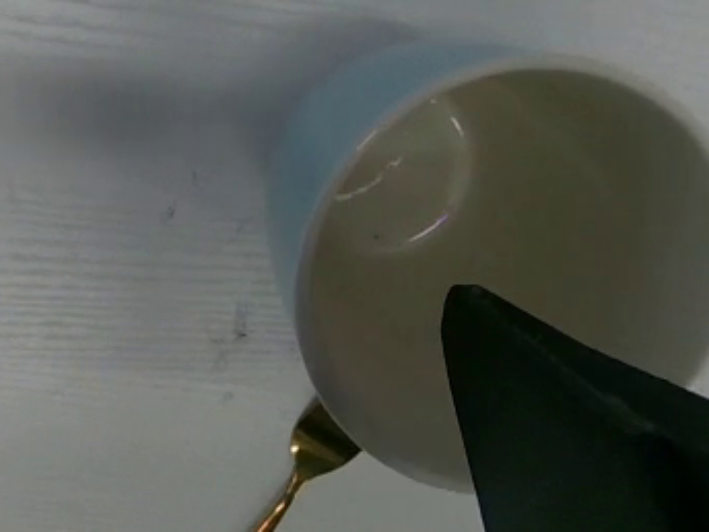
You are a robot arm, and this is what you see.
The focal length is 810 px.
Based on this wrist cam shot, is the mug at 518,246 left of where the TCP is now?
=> Nope.
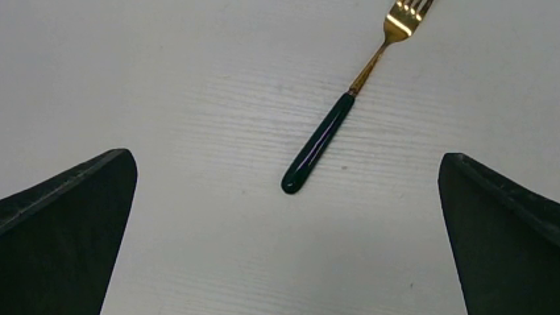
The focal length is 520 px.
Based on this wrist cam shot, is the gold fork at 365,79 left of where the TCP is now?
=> Nope.
